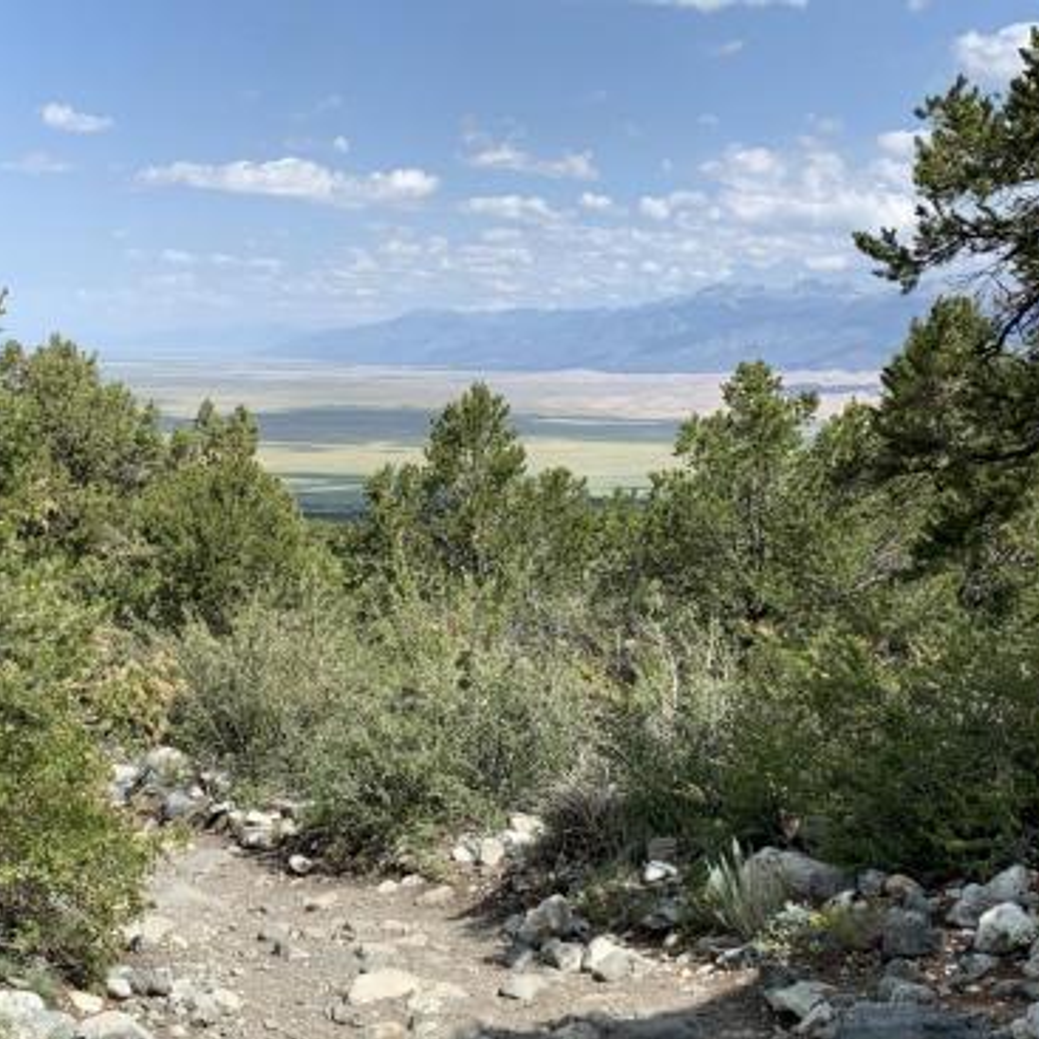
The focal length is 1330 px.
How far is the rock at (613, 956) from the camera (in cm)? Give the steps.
Opposite edges: (582, 963), (644, 963)
Physical span ≈ 35.9 cm
Apparent span = 644 - 582 = 62 px
Distance from the camera = focal length × physical span / apparent span = 1330 × 35.9 / 62 = 770.1 cm
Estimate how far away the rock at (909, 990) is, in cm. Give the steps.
Opposite edges: (876, 988), (936, 995)
Physical span ≈ 27.5 cm
Apparent span = √((936 - 876)² + (995 - 988)²) = 60 px
Distance from the camera = focal length × physical span / apparent span = 1330 × 27.5 / 60 = 609.6 cm
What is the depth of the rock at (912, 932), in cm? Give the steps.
Opposite edges: (879, 932), (937, 932)
Physical span ≈ 29.6 cm
Apparent span = 937 - 879 = 58 px
Distance from the camera = focal length × physical span / apparent span = 1330 × 29.6 / 58 = 678.8 cm
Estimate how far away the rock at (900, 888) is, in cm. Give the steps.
Opposite edges: (882, 889), (924, 889)
Physical span ≈ 23.3 cm
Apparent span = 924 - 882 = 42 px
Distance from the camera = focal length × physical span / apparent span = 1330 × 23.3 / 42 = 737.8 cm
